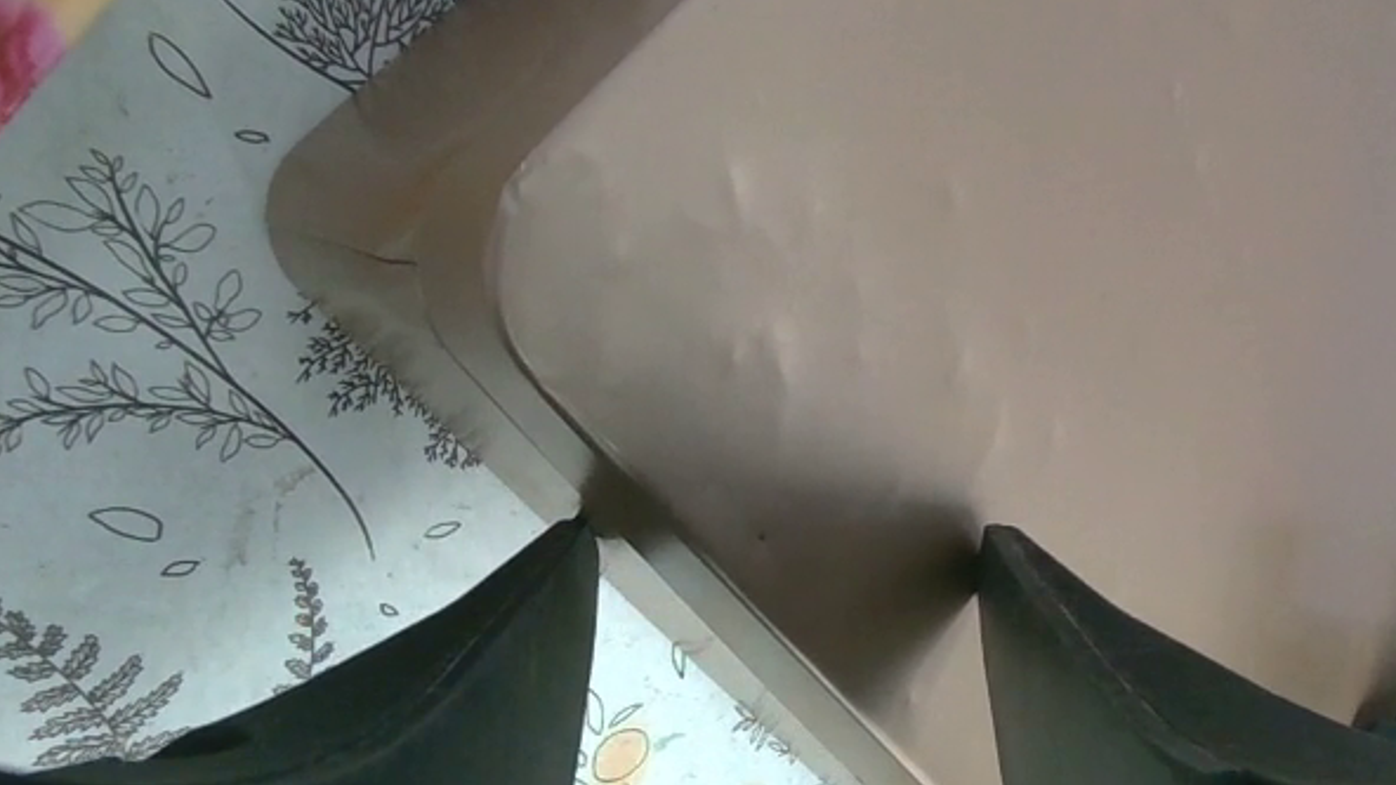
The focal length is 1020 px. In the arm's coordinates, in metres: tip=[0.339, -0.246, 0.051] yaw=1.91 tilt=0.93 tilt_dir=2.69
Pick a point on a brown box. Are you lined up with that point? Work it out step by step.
Brown box: pixel (894, 159)
Where the gripper would land if it went straight down: (792, 546)
Gap right in the image ≈ -0.001 m
Gap up in the image ≈ 0.055 m
Image right, in the arm's axes = (cos(yaw), sin(yaw)) = (cos(1.91), sin(1.91)) = (-0.333, 0.943)
Image up, in the arm's axes = (-sin(yaw), cos(yaw)) = (-0.943, -0.333)
Move = gap right * image right + gap up * image up = -0.001 * (-0.333, 0.943) + 0.055 * (-0.943, -0.333) = (-0.052, -0.019) m
Target = tip + move = (0.339, -0.246) + (-0.052, -0.019) = (0.287, -0.265) m
Length of the move = sqrt((-0.052)^2 + (-0.019)^2) = 0.055 m
Lined up (within 0.02 m)? 0.055 >= 0.02, so no
